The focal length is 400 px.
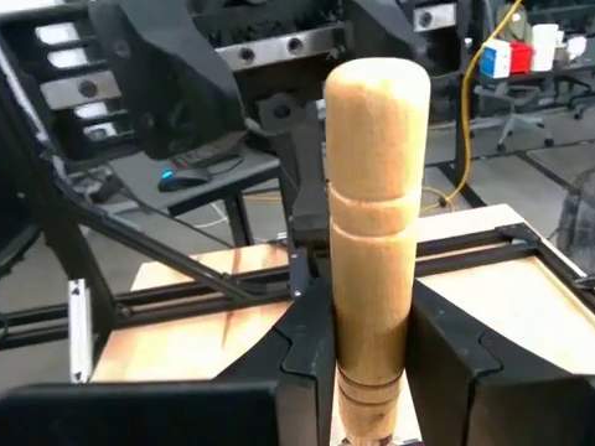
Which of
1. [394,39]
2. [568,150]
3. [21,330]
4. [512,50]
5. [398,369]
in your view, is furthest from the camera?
[568,150]

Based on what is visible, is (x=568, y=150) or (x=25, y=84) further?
(x=568, y=150)

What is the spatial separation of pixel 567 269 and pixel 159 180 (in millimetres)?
919

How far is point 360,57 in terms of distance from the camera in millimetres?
148

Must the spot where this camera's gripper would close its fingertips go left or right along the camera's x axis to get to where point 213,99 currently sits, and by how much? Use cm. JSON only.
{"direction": "left", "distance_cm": 4.1}

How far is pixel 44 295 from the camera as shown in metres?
2.471

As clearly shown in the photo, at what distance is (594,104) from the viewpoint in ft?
11.733

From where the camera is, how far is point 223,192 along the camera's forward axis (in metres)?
1.030

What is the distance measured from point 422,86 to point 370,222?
2.4 cm

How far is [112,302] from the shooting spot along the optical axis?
26.33 inches

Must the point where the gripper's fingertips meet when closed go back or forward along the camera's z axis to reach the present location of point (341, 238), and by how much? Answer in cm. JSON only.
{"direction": "back", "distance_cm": 3.4}

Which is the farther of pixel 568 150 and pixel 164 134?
pixel 568 150

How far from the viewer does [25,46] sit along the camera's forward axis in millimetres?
147

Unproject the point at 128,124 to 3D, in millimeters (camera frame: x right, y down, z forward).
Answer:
(-69, -40, 170)

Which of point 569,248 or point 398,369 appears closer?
point 398,369

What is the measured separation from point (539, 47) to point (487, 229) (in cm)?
182.4

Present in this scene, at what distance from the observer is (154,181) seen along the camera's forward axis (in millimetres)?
1049

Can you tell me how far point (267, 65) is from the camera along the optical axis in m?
0.169

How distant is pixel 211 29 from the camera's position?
0.160 m

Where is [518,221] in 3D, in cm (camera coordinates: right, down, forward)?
(43.7, -0.4, 75.5)

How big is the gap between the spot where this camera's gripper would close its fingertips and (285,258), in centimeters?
67.0

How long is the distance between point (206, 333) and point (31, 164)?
332mm

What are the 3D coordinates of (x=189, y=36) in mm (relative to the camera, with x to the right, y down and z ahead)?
(-34, -59, 131)

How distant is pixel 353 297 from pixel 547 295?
2.073 ft

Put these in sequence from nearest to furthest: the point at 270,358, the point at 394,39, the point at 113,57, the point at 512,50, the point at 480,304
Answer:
the point at 270,358 → the point at 394,39 → the point at 113,57 → the point at 480,304 → the point at 512,50

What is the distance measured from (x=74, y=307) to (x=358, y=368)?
0.645 metres

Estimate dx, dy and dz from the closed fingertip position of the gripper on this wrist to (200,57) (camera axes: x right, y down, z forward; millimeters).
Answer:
(-48, -65, 8)
